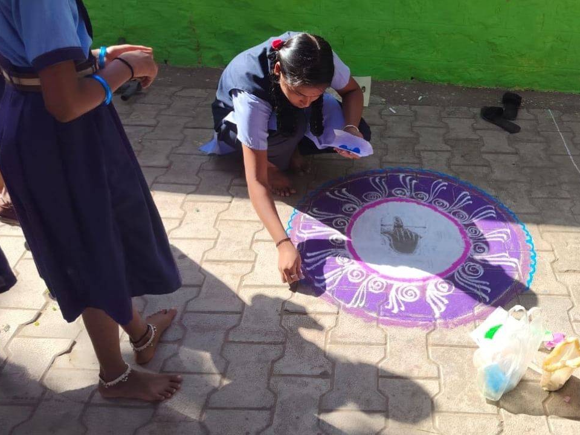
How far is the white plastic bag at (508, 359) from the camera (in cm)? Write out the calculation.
Edge pixels: (498, 307), (498, 401)
Real span ≈ 37.3 cm
Span in the image = 401 − 307 = 94 px
Focal length ≈ 570 px
Depth = focal length × real span ÷ span in the image = 570 × 37.3 ÷ 94 = 226.2 cm
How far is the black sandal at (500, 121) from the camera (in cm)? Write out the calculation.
Edge pixels: (481, 108), (520, 129)
Real span ≈ 35.1 cm
Span in the image = √((520 − 481)² + (129 − 108)²) = 44 px
Depth = focal length × real span ÷ span in the image = 570 × 35.1 ÷ 44 = 454.7 cm
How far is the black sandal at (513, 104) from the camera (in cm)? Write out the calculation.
Edge pixels: (511, 91), (511, 120)
Real span ≈ 23.4 cm
Span in the image = 120 − 91 = 29 px
Depth = focal length × real span ÷ span in the image = 570 × 23.4 ÷ 29 = 459.9 cm
